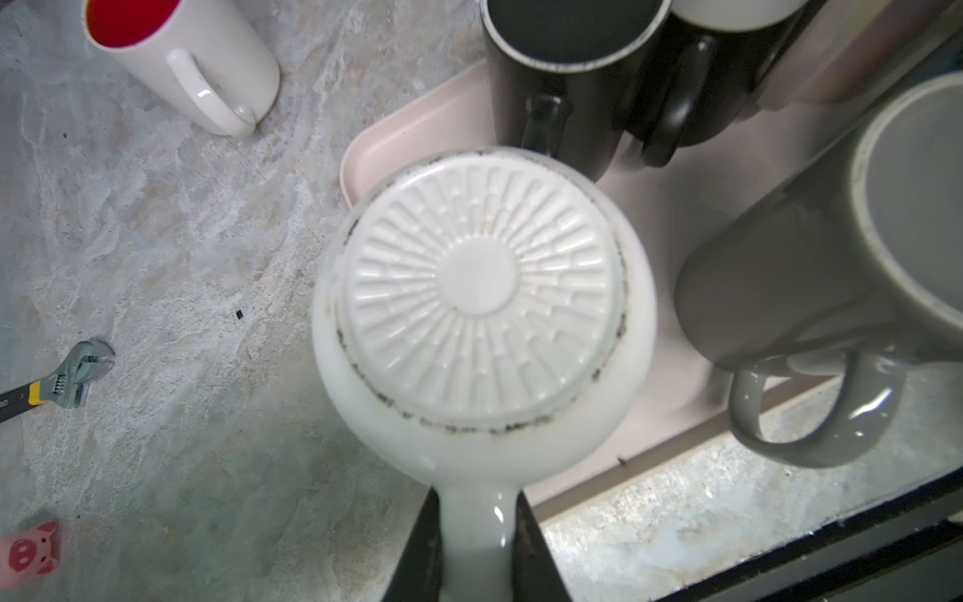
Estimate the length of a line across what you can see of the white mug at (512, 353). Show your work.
Physical size ~ 7.7 cm
Edges: (358, 438), (652, 278)
Apparent size = sqrt((652 - 358)**2 + (438 - 278)**2) = 335 px
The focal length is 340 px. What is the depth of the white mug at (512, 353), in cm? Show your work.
Depth = focal length * physical size / apparent size = 340 * 7.7 / 335 = 7.8 cm
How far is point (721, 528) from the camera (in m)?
0.180
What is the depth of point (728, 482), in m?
0.183
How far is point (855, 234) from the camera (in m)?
0.093
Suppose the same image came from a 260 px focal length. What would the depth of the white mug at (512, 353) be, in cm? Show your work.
Depth = focal length * physical size / apparent size = 260 * 7.7 / 335 = 6.0 cm
